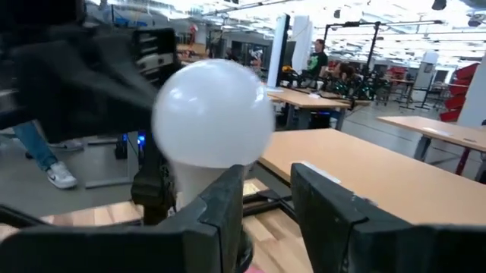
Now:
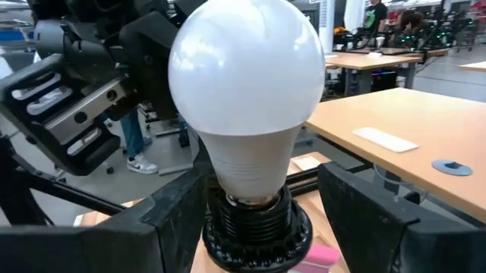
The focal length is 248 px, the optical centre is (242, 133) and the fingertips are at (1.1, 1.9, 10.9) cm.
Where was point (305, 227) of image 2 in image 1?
[247, 246]
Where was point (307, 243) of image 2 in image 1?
[248, 259]
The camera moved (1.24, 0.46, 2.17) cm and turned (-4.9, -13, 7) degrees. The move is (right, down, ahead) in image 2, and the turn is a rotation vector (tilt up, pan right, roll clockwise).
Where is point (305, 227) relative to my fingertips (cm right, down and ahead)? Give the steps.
In image 1: (247, 246)
Lens distortion: small
Corrected for the turn = (247, 246) rotated by (4.9, 13, -7) degrees = (316, 220)
Parallax in x = 316 - 305 = 11 px
Pixels from centre = 316 - 242 = 74 px
Depth = (focal length · move right - pixels from centre · move ahead) / parallax = (248 · 1.24 - 74 · 2.17) / 11 = (307.52 - 160.58) / 11 = 146.94 / 11 = 13.4 cm
Right of the camera = (x - centre x) · depth / focal length = (305 - 242) · 13.4 / 248 = 3.4 cm
Down from the camera = (y - centre y) · depth / focal length = (227 - 133) · 13.4 / 248 = 5.1 cm
From the fingertips = (right, down, depth) - fingertips = (3.4, 5.1, 13.4) - (1.1, 1.9, 10.9) = (2.3, 3.2, 2.5) cm
Would closing now pinch that exact spot? no
